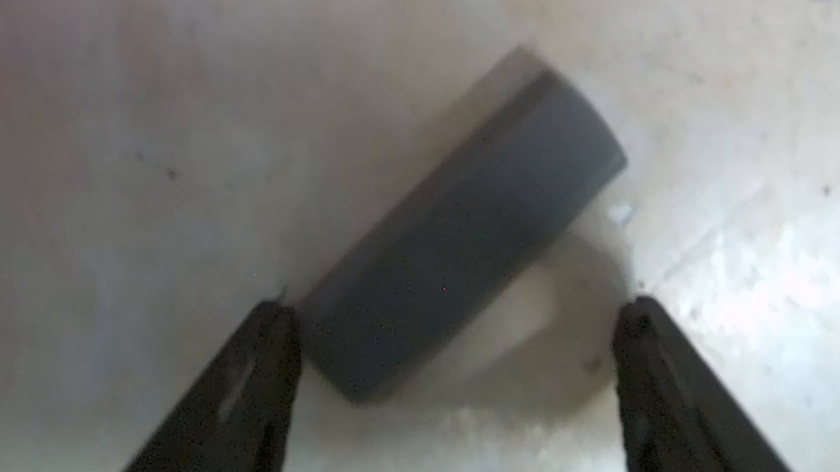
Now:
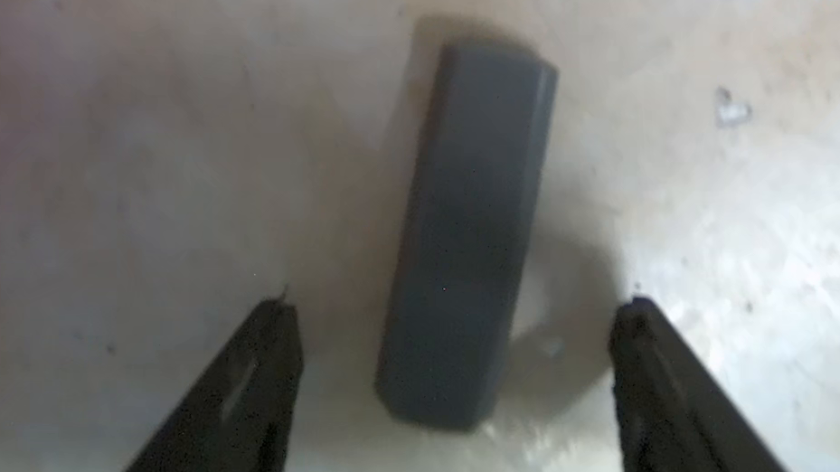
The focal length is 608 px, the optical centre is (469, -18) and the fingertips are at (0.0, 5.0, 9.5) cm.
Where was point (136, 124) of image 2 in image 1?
out of view
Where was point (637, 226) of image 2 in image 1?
[717, 95]
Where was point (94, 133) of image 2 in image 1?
out of view
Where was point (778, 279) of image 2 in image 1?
out of view
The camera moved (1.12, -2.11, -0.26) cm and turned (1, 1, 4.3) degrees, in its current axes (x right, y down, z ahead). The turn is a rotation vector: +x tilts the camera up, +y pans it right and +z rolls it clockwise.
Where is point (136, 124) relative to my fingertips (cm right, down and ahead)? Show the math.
In image 1: out of view, so can't triangulate
Estimated depth ≈ 9.3 cm
Right of the camera ≈ -5.1 cm
Down from the camera ≈ 2.0 cm
Offset = (right, down, depth) - fingertips = (-5.1, 2.0, 9.3) - (0.0, 5.0, 9.5) = (-5.1, -3.0, -0.2) cm
Between the fingers? no
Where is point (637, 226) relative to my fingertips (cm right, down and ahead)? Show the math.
In image 1: (717, 95)
Lens distortion: small
With the camera's turn undone = (717, 95) rotated by (-1, -1, -4.3) degrees = (714, 87)
Shift in y = 87 - 226 = -139 px
Pixels from centre = 87 - (-18) = 105 px
Depth = (focal length × move down - pixels from centre × move ahead) / shift = (608 × (-2.11) - 105 × (-0.26)) / (-139) = (-1282.88 - (-27.3)) / (-139) = -1255.58 / (-139) = 9.0 cm
Right of the camera ≈ 2.5 cm
Down from the camera ≈ 3.4 cm
Offset = (right, down, depth) - fingertips = (2.5, 3.4, 9.0) - (0.0, 5.0, 9.5) = (2.5, -1.6, -0.5) cm
Between the fingers? maybe
